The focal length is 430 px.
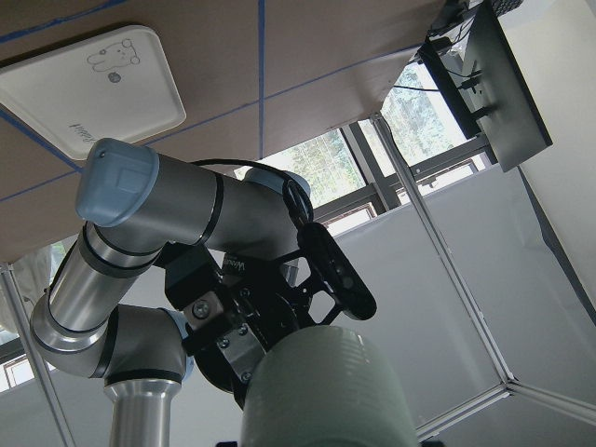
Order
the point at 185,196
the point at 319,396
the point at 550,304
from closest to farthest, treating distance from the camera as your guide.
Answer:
the point at 319,396 < the point at 185,196 < the point at 550,304

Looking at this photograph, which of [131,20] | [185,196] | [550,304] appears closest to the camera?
[185,196]

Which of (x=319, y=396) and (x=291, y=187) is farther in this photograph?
(x=291, y=187)

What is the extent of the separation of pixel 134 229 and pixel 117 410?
0.321 metres

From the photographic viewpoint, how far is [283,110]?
101.8 cm

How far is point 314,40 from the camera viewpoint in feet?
2.550

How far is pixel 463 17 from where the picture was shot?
108.4 centimetres

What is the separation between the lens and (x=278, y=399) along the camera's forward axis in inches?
5.94

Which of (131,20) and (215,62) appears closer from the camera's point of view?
(131,20)

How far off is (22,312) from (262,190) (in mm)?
1003

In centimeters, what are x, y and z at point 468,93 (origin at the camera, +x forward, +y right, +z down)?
(116.0, 45.8, -35.4)

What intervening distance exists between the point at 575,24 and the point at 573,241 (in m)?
1.215

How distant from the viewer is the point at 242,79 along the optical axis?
2.626 ft

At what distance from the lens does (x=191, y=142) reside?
0.971 metres

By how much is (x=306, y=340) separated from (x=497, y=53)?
90.5 cm

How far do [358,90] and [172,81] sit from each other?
556 mm

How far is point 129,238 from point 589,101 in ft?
7.718

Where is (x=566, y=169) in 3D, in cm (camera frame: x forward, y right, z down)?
(237.3, 147.8, -31.0)

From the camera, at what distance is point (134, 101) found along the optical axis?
27.96 inches

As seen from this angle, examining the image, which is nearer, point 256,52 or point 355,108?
point 256,52

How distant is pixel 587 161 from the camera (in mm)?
2209

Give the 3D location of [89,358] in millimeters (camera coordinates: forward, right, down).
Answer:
(554, -267, 172)

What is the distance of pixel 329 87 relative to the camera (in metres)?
1.002
